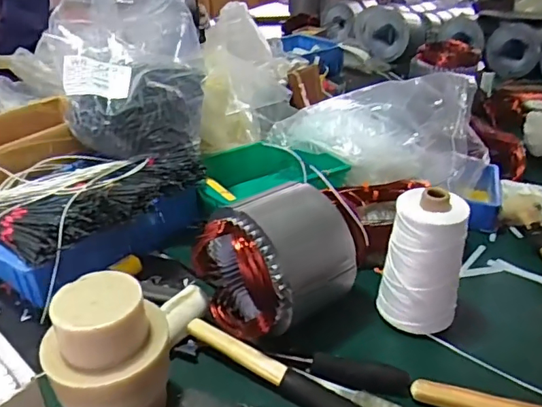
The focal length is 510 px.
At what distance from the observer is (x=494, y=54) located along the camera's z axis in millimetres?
1707

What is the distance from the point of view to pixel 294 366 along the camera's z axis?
569mm

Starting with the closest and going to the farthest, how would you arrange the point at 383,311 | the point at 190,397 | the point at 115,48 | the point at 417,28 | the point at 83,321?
the point at 83,321 → the point at 190,397 → the point at 383,311 → the point at 115,48 → the point at 417,28

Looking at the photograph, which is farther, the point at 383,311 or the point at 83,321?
the point at 383,311

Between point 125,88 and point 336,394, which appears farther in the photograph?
point 125,88

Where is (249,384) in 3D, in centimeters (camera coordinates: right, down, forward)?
(-2.4, 19.5, 55.0)

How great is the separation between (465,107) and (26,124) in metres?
0.75

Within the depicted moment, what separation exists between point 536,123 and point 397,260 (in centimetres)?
62.4

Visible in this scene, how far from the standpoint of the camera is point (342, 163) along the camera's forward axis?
867mm

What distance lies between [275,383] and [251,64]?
0.68 m

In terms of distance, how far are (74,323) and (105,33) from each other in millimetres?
523

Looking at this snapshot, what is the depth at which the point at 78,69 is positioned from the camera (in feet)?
2.49

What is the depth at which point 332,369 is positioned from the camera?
1.811 feet

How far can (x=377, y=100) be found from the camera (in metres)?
0.87

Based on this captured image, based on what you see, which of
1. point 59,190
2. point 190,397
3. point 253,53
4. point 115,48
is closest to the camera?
point 190,397

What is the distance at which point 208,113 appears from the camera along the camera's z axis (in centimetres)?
95.2

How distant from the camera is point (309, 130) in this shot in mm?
896

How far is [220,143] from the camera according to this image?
96.8 centimetres

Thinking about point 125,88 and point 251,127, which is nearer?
point 125,88

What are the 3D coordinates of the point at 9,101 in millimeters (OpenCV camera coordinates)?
(-595, -233, 1156)

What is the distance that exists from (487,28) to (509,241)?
3.873ft

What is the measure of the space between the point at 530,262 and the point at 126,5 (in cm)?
71.1

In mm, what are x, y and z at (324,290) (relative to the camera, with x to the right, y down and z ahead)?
(63, 103, 600)
